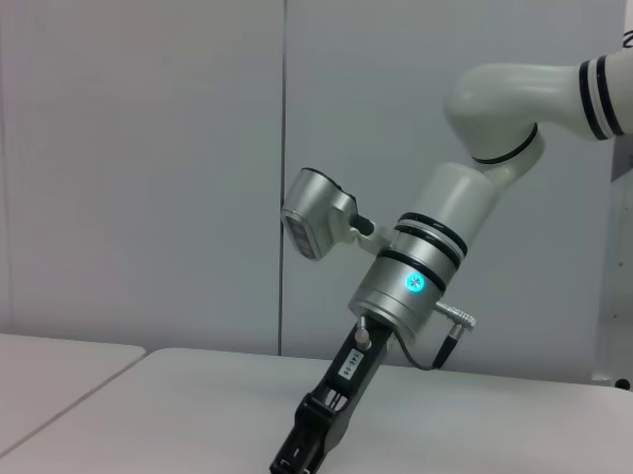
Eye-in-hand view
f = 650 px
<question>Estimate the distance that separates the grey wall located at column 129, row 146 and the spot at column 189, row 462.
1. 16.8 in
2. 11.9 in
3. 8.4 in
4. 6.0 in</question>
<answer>1.</answer>
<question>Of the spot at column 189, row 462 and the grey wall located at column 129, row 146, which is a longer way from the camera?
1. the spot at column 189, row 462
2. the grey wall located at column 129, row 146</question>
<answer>2.</answer>
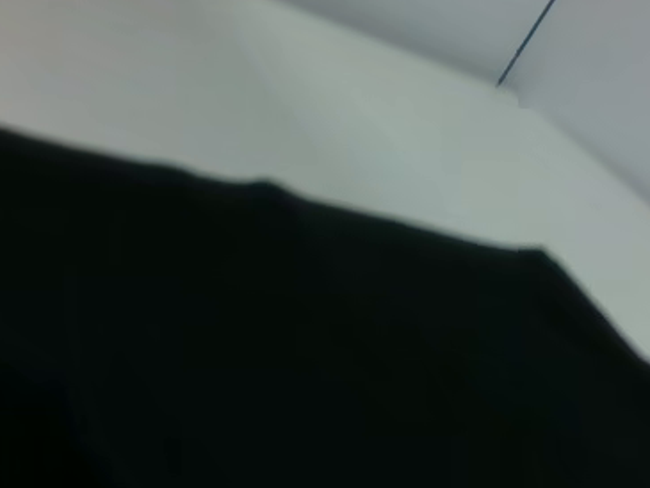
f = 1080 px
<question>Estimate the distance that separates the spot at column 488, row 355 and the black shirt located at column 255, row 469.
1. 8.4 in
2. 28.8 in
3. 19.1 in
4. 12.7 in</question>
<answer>1.</answer>
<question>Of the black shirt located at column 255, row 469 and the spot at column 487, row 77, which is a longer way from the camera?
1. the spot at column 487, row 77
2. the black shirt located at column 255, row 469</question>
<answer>1.</answer>
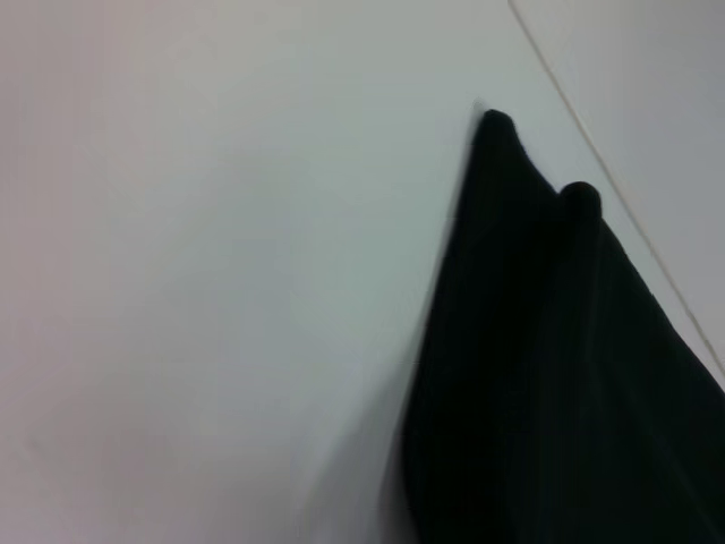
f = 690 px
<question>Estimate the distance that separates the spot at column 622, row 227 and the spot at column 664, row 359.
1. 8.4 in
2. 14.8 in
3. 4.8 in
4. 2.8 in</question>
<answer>4.</answer>
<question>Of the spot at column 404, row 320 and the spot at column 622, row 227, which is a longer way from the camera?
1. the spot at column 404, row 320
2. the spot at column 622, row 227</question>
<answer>2.</answer>
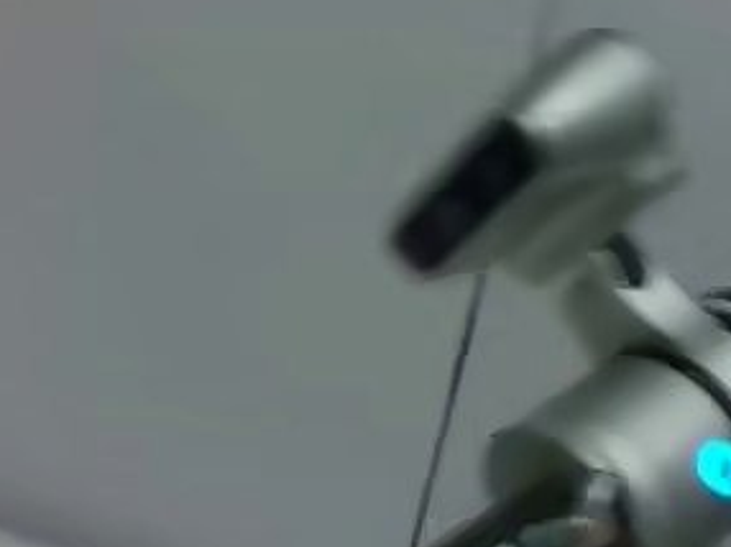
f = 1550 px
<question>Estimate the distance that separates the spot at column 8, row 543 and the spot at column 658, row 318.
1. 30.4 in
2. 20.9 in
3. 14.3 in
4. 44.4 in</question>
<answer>2.</answer>
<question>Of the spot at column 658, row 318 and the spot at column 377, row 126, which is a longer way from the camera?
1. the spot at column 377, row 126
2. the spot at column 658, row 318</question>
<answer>1.</answer>
